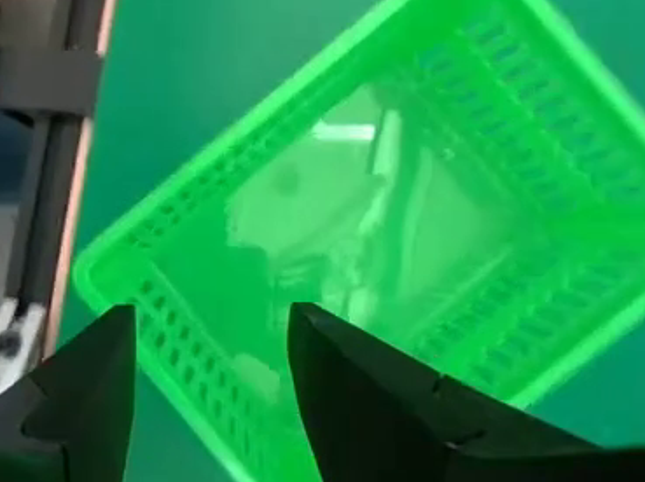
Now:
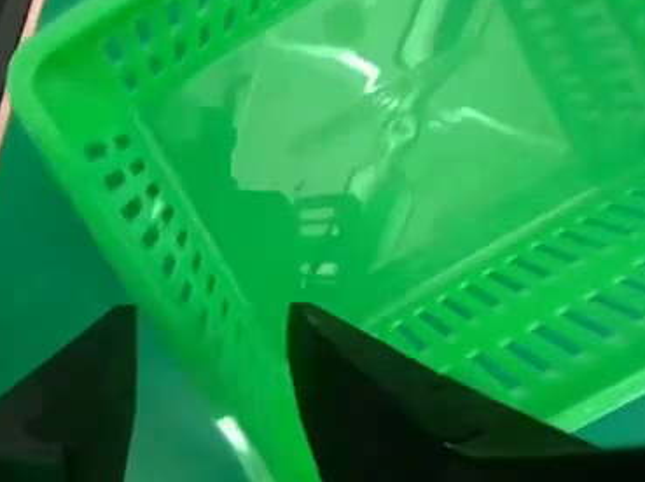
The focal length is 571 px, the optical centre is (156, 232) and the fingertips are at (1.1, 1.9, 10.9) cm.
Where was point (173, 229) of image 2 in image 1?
[190, 344]
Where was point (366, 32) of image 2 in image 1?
[303, 180]
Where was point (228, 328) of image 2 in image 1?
[239, 408]
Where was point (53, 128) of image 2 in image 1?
[106, 298]
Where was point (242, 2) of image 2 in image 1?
[215, 185]
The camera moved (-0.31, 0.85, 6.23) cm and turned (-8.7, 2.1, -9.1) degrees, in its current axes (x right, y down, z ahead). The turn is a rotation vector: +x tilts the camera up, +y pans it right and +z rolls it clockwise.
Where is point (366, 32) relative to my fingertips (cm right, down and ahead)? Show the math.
Match in image 1: (303, 180)
Lens distortion: small
Corrected for the turn = (303, 180) rotated by (8.7, -2.1, 9.1) degrees = (297, 115)
Parallax in y = 115 - 32 = 83 px
Pixels from centre = 115 - 232 = -117 px
Depth = (focal length · move down - pixels from centre · move ahead) / parallax = (571 · 0.85 - (-117) · 6.23) / 83 = (485.35 - (-728.91)) / 83 = 1214.26 / 83 = 14.6 cm
Right of the camera = (x - centre x) · depth / focal length = (366 - 156) · 14.6 / 571 = 5.4 cm
Down from the camera = (y - centre y) · depth / focal length = (32 - 232) · 14.6 / 571 = -5.1 cm
Offset = (right, down, depth) - fingertips = (5.4, -5.1, 14.6) - (1.1, 1.9, 10.9) = (4.3, -7.0, 3.7) cm
Is that point where the fingertips would close? no
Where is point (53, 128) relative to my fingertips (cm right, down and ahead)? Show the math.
Match in image 1: (106, 298)
Lens distortion: small
Corrected for the turn = (106, 298) rotated by (8.7, -2.1, 9.1) degrees = (82, 201)
Parallax in y = 201 - 128 = 73 px
Pixels from centre = 201 - 232 = -31 px
Depth = (focal length · move down - pixels from centre · move ahead) / parallax = (571 · 0.85 - (-31) · 6.23) / 73 = (485.35 - (-193.13)) / 73 = 678.48 / 73 = 9.3 cm
Right of the camera = (x - centre x) · depth / focal length = (53 - 156) · 9.3 / 571 = -1.7 cm
Down from the camera = (y - centre y) · depth / focal length = (128 - 232) · 9.3 / 571 = -1.7 cm
Offset = (right, down, depth) - fingertips = (-1.7, -1.7, 9.3) - (1.1, 1.9, 10.9) = (-2.8, -3.6, -1.6) cm
Is that point where the fingertips would close? no
